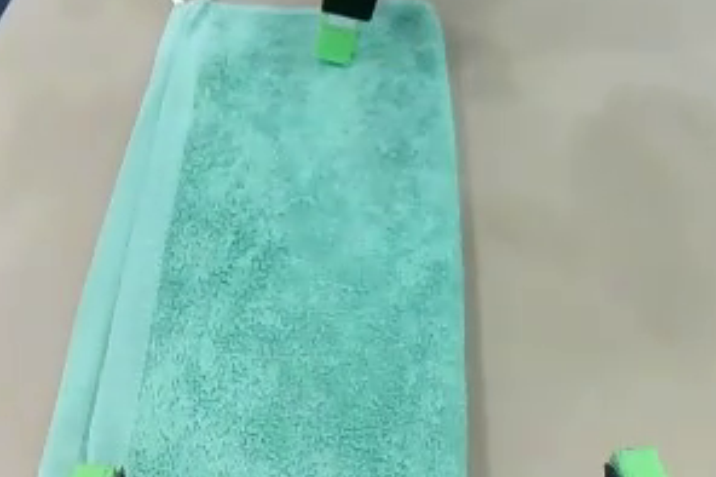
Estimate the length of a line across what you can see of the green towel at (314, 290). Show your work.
Actual size ≈ 18.0 cm
Endpoints: (88, 277), (463, 299)
Size in pixels = √((463 - 88)² + (299 - 277)²) = 376 px
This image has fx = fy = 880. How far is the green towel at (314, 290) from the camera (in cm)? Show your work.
Depth = focal length × actual size / size in pixels = 880 × 18.0 / 376 = 42.1 cm
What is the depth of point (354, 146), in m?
0.472
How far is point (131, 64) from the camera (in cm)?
50.5
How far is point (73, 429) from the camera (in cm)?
36.0
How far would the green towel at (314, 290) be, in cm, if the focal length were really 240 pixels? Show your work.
Depth = focal length × actual size / size in pixels = 240 × 18.0 / 376 = 11.5 cm
